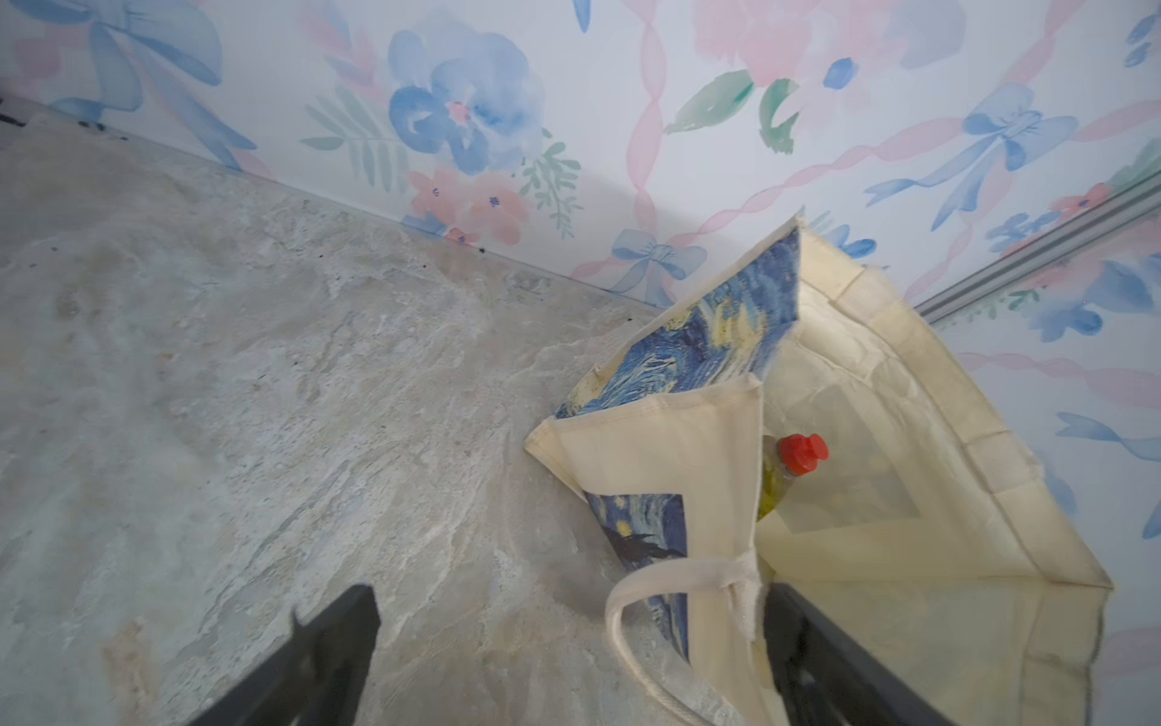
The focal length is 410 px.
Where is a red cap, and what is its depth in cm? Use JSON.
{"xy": [800, 449], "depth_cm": 32.7}
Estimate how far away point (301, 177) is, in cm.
44.7
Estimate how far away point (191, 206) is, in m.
0.380
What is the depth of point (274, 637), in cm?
28.1
